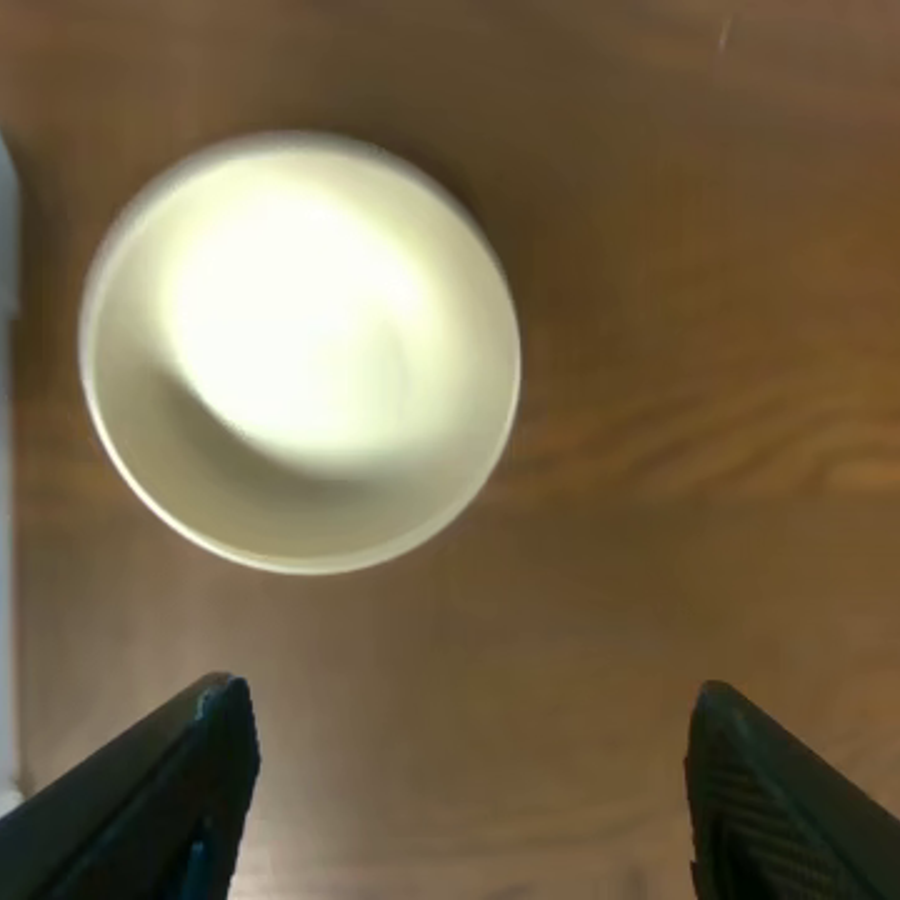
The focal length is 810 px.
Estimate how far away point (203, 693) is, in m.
0.08
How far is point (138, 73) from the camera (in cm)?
37.3
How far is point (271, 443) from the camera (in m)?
0.37
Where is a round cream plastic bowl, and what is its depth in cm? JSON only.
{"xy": [301, 351], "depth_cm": 37.9}
